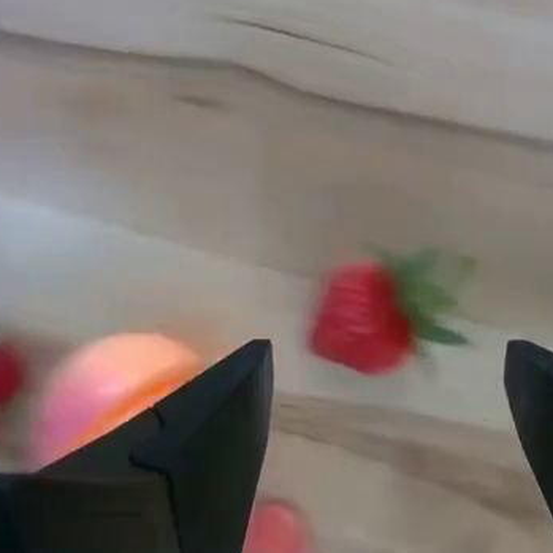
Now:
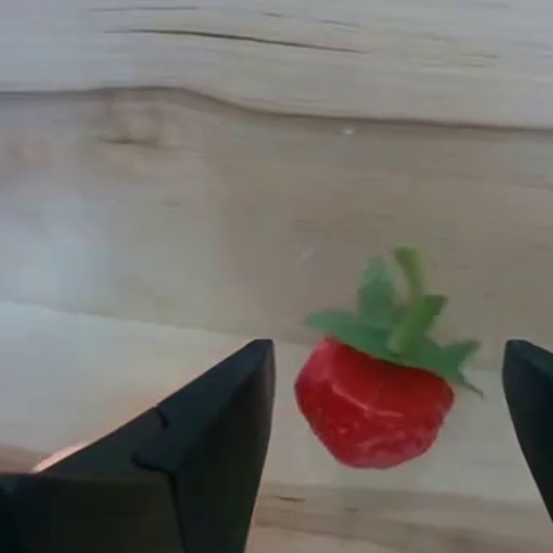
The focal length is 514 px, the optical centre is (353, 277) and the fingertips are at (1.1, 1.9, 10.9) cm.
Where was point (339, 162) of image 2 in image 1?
[364, 141]
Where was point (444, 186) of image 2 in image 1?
[441, 170]
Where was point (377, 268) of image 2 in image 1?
[382, 227]
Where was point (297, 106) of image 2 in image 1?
[338, 95]
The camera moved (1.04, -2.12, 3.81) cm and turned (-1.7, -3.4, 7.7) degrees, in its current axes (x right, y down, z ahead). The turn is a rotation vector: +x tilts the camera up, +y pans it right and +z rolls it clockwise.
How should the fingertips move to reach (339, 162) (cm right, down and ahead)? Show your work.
Match in image 1: (364, 141)
Lens distortion: small
With the camera's turn undone = (364, 141) rotated by (1.7, 3.4, -7.7) degrees = (375, 122)
Disparity in y = 122 - 162 = -40 px
Pixels from centre = 122 - 277 = -155 px
Depth = (focal length · move down - pixels from centre · move ahead) / disparity = (514 · (-2.12) - (-155) · 3.81) / (-40) = (-1089.68 - (-590.55)) / (-40) = -499.13 / (-40) = 12.5 cm
Right of the camera = (x - centre x) · depth / focal length = (339 - 353) · 12.5 / 514 = -0.3 cm
Down from the camera = (y - centre y) · depth / focal length = (162 - 277) · 12.5 / 514 = -2.8 cm
Offset = (right, down, depth) - fingertips = (-0.3, -2.8, 12.5) - (1.1, 1.9, 10.9) = (-1.4, -4.7, 1.6) cm
Between the fingers? no
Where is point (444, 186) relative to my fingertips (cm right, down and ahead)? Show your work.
Match in image 1: (441, 170)
Lens distortion: small
With the camera's turn undone = (441, 170) rotated by (1.7, 3.4, -7.7) degrees = (457, 140)
Disparity in y = 140 - 186 = -46 px
Pixels from centre = 140 - 277 = -137 px
Depth = (focal length · move down - pixels from centre · move ahead) / disparity = (514 · (-2.12) - (-137) · 3.81) / (-46) = (-1089.68 - (-521.97)) / (-46) = -567.71 / (-46) = 12.3 cm
Right of the camera = (x - centre x) · depth / focal length = (444 - 353) · 12.3 / 514 = 2.2 cm
Down from the camera = (y - centre y) · depth / focal length = (186 - 277) · 12.3 / 514 = -2.2 cm
Offset = (right, down, depth) - fingertips = (2.2, -2.2, 12.3) - (1.1, 1.9, 10.9) = (1.1, -4.1, 1.4) cm
Between the fingers? no
